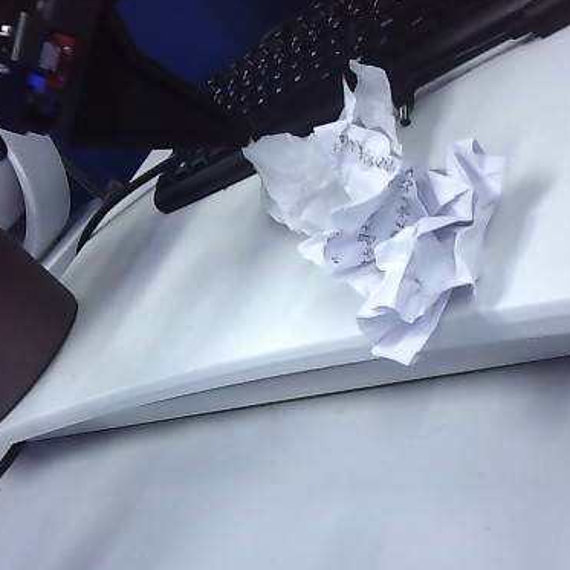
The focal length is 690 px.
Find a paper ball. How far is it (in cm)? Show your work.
Pixel: (384, 216)
Edge pixels: (317, 265), (471, 139)
Apparent span = √((471 − 317)² + (265 − 139)²) = 199 px
Actual span ≈ 7.4 cm
Depth = focal length × actual span / apparent span = 690 × 7.4 / 199 = 25.7 cm
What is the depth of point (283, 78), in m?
0.497
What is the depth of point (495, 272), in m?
0.249
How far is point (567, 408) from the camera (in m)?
0.259
